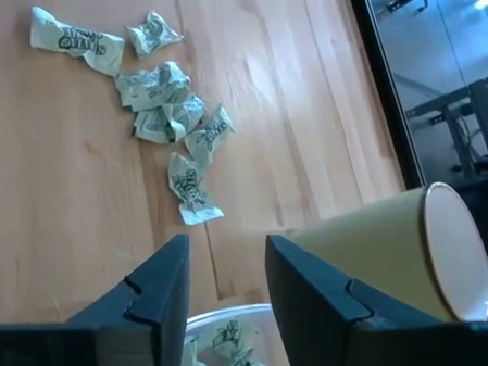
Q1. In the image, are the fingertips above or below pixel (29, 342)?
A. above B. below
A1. A. above

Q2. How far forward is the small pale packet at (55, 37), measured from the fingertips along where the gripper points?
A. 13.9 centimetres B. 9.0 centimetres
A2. A. 13.9 centimetres

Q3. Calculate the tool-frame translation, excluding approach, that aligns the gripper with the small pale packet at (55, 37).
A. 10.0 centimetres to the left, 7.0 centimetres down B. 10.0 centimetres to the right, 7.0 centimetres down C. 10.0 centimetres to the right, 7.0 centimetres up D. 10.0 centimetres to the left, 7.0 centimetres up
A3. D. 10.0 centimetres to the left, 7.0 centimetres up

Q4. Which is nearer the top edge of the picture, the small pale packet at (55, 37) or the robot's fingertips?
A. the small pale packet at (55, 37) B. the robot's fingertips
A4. A. the small pale packet at (55, 37)

